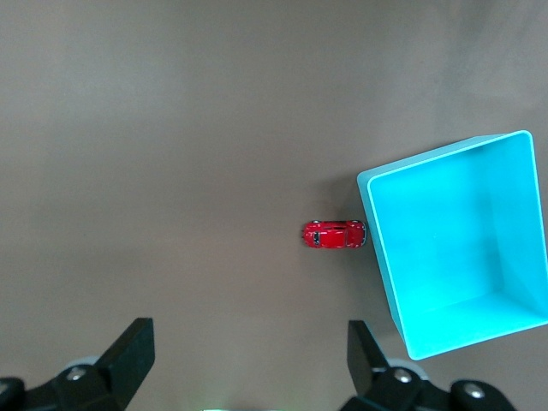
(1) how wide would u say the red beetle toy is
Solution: 4.6 centimeters
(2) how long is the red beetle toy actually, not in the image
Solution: 11.0 centimeters
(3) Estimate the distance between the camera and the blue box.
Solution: 58.9 centimeters
